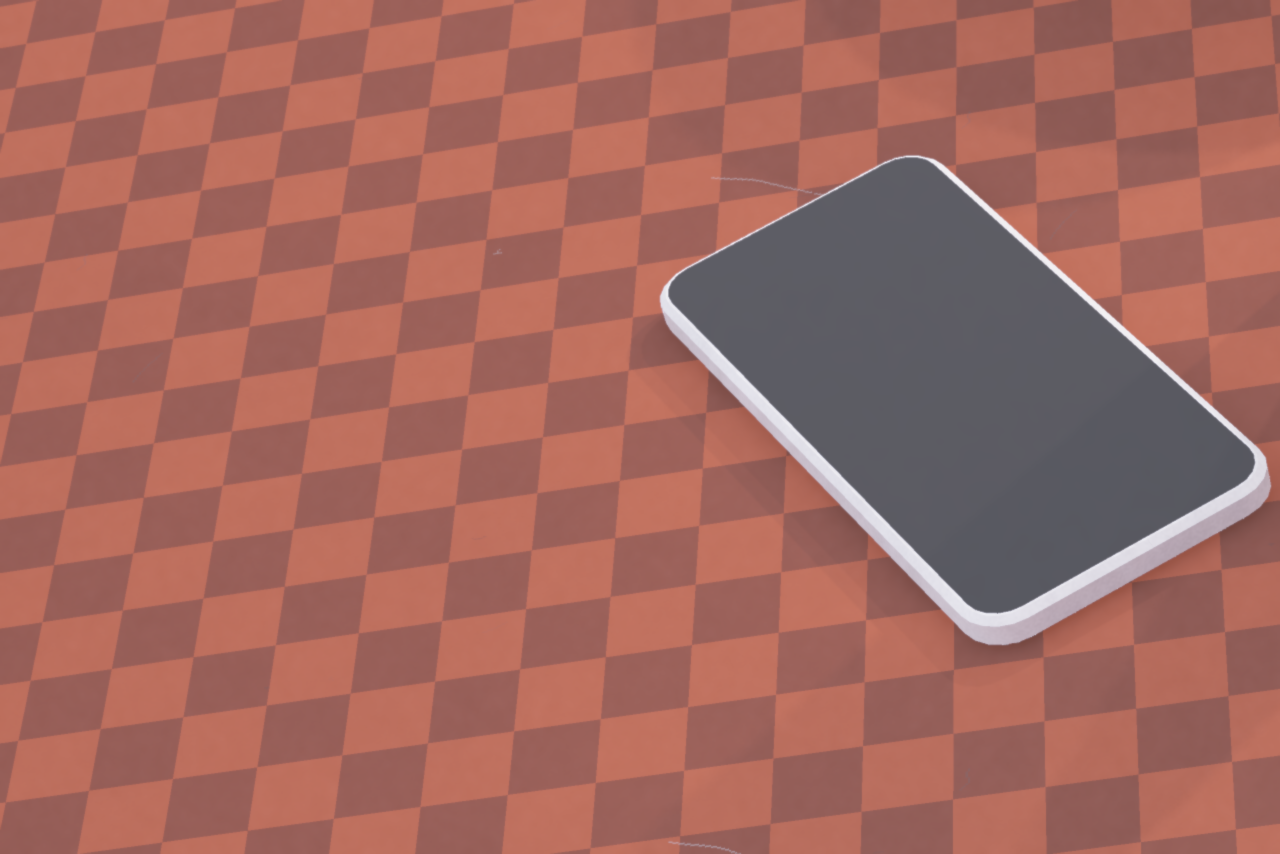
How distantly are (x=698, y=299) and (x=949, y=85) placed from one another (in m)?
0.090

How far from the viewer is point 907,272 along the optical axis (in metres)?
1.071

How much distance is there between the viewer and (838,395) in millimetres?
1046

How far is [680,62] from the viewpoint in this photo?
116.3cm

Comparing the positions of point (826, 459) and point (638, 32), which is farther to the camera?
point (638, 32)

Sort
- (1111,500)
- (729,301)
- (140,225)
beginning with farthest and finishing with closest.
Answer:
1. (140,225)
2. (729,301)
3. (1111,500)

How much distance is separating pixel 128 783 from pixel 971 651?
0.174m

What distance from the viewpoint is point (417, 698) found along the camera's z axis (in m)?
1.019

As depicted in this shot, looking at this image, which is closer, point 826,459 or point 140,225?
point 826,459

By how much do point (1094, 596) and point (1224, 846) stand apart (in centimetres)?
7.4

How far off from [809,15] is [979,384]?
15.6 centimetres

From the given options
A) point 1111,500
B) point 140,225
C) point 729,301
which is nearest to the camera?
point 1111,500

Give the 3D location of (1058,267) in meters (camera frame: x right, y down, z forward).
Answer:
(0.089, -0.034, 1.074)

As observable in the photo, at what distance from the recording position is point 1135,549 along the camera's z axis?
0.990m

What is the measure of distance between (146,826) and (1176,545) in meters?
0.213

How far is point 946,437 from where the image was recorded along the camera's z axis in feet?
3.373

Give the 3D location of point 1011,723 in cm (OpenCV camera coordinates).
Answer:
(7.2, 5.7, 97.3)

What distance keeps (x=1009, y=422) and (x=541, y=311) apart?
127 mm

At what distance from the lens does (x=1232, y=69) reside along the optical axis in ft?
3.645

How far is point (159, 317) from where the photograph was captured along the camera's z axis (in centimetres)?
113.7

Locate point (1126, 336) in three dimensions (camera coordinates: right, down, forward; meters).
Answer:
(0.100, -0.019, 1.039)

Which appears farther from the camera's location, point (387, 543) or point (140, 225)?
point (140, 225)

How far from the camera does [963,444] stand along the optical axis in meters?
1.025
